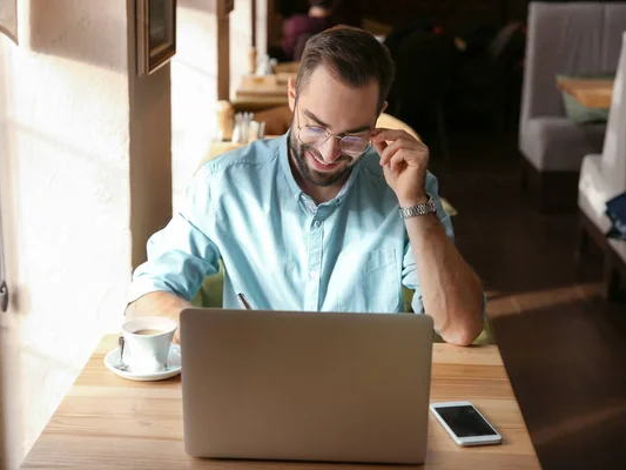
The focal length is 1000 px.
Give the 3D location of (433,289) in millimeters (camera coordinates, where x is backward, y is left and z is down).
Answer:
(-1836, -222, 100)

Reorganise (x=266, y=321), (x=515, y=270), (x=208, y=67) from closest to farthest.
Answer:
(x=266, y=321)
(x=208, y=67)
(x=515, y=270)

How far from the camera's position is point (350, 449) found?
4.40 ft

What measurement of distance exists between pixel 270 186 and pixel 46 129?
0.53 meters

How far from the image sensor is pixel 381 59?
1.87 metres

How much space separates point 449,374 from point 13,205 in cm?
108

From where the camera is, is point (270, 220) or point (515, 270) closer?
point (270, 220)

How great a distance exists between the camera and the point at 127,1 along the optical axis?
206 cm

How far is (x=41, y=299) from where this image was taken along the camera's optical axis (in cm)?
228

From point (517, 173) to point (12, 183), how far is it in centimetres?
521

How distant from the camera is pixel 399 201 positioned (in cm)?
186

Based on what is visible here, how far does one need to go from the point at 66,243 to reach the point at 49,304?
162mm

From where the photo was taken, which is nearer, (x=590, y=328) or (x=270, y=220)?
(x=270, y=220)

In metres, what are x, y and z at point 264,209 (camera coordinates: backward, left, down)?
(-1.96, 0.09, -0.05)

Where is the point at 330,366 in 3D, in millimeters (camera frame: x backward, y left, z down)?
(-1289, -23, 169)

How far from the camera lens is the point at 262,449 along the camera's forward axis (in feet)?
4.41

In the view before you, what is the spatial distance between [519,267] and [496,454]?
3.57 meters

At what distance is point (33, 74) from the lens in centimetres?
210

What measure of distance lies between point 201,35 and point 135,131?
1851 millimetres

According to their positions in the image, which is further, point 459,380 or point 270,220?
point 270,220

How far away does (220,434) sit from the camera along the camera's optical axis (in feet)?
4.39

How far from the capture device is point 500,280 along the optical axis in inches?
184

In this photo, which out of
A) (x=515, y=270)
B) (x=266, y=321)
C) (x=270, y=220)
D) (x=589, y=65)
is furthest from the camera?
(x=589, y=65)
